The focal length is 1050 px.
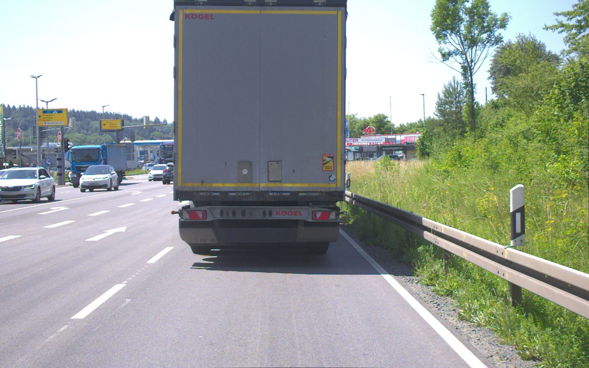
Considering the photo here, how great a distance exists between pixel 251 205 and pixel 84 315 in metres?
8.17

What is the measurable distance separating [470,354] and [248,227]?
303 inches

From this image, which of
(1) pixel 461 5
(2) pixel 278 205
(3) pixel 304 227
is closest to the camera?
(3) pixel 304 227

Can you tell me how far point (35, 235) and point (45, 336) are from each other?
1366cm

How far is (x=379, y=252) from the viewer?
18.9 meters

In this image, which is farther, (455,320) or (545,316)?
(455,320)

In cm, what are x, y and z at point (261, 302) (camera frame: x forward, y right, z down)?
(1191, -35, 137)

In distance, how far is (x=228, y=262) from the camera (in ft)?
53.3

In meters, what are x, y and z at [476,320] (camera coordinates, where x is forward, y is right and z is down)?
(10.38, 1.82, 1.37)

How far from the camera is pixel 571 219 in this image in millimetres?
18690

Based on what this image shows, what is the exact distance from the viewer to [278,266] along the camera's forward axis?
16122 mm

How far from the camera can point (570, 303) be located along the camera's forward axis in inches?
300

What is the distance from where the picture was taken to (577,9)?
46.2 m

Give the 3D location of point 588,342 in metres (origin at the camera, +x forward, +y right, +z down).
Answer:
(7.63, 2.15, 1.17)

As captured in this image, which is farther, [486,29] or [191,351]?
[486,29]

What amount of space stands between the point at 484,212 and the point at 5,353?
1861 centimetres

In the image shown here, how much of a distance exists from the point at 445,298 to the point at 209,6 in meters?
5.56

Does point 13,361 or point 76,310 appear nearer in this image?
point 13,361

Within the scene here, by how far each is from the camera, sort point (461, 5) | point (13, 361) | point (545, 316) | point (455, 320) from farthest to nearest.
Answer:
point (461, 5)
point (455, 320)
point (545, 316)
point (13, 361)

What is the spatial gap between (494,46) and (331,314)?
38.3 metres

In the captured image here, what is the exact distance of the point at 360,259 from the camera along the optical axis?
17425 mm

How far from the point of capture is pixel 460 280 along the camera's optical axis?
12.7 m

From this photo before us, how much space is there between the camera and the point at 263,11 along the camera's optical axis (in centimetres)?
1515
